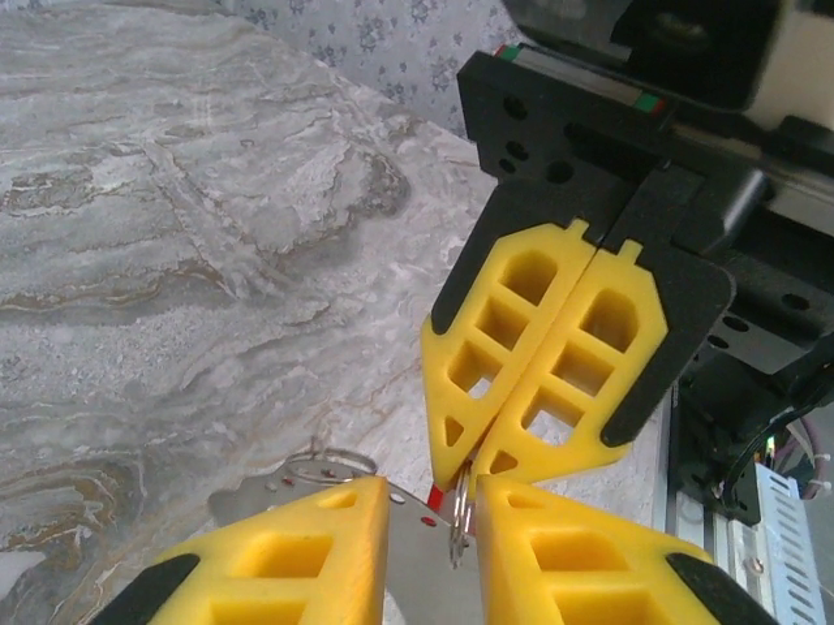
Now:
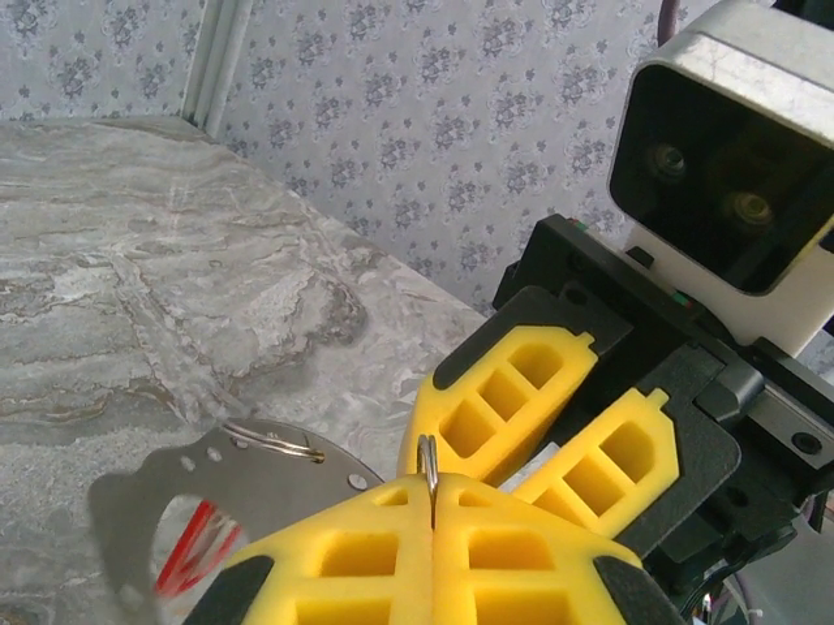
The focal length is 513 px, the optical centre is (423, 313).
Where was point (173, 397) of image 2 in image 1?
[222, 276]
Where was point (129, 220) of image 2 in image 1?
[154, 105]
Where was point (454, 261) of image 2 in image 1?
hidden
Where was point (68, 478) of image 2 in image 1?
[135, 354]
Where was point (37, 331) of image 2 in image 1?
[83, 221]
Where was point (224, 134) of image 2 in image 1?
[241, 5]
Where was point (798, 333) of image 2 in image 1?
moved
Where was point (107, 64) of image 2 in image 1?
out of view
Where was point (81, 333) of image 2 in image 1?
[125, 221]
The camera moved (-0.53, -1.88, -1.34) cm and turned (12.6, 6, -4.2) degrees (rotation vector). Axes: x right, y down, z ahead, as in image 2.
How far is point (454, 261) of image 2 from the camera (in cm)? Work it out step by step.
Match in image 1: hidden, so can't triangulate
Depth ≈ 75.1 cm
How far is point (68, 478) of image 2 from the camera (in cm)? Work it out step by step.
Match in image 1: (135, 354)
Lens distortion: small
Corrected for the turn = (135, 354) rotated by (-12.6, -6, 4.2) degrees = (39, 452)
Shift in x = 39 - 68 = -29 px
Pixels from centre = 39 - 423 = -384 px
Depth = (focal length * move right - pixels from centre * move ahead) / shift = (513 * (-0.53) - (-384) * (-1.34)) / (-29) = (-271.89 - 514.56) / (-29) = -786.45 / (-29) = 27.1 cm
